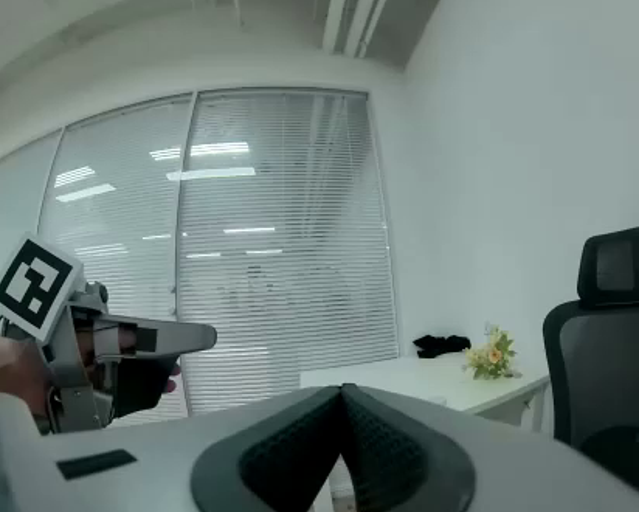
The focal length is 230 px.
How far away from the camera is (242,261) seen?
1.088m

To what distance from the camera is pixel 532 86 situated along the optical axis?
1.659 feet

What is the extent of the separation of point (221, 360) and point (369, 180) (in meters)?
1.176

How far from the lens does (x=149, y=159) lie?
1.138 meters

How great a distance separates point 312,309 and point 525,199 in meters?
0.977

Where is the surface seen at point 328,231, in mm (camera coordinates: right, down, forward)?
(41, -119, 1154)

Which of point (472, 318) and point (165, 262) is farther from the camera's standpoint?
point (165, 262)

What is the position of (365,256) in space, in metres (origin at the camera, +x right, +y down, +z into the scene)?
(0.227, 0.003, 1.150)

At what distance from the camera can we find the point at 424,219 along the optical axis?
1.196 meters

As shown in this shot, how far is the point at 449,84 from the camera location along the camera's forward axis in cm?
95.1

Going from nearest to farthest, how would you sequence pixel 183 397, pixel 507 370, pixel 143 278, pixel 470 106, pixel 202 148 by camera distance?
pixel 507 370 < pixel 470 106 < pixel 183 397 < pixel 143 278 < pixel 202 148

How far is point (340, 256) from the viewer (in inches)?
44.80

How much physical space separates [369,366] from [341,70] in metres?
1.790

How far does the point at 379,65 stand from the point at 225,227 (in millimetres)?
1524

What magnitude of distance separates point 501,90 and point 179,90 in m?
1.706

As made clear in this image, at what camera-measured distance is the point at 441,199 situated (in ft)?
3.710

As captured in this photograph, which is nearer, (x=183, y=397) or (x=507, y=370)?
(x=507, y=370)

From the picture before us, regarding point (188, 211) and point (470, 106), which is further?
point (188, 211)

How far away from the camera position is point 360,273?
1.133 meters

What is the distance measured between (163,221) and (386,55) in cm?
187.8

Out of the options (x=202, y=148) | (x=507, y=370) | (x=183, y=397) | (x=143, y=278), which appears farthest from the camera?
(x=202, y=148)

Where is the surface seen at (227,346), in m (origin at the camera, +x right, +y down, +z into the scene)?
(-0.431, 0.411, 1.009)

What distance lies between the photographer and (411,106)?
1.342 metres
